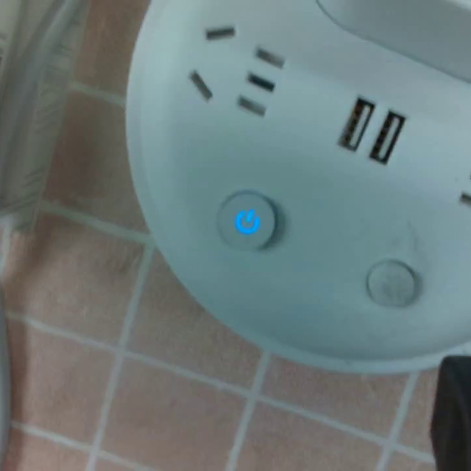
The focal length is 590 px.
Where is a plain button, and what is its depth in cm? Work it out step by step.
Pixel: (393, 282)
Opposite edges: (366, 281), (419, 285)
Span in the image = sqrt((419 - 366)^2 + (285 - 281)^2) = 53 px
Actual span: about 1.5 cm
Depth = focal length * actual span / span in the image = 590 * 1.5 / 53 = 16.7 cm
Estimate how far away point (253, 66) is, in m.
0.157
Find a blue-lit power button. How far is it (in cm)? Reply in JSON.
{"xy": [246, 223], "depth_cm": 16.3}
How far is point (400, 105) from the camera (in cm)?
15.6
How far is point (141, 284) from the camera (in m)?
0.199
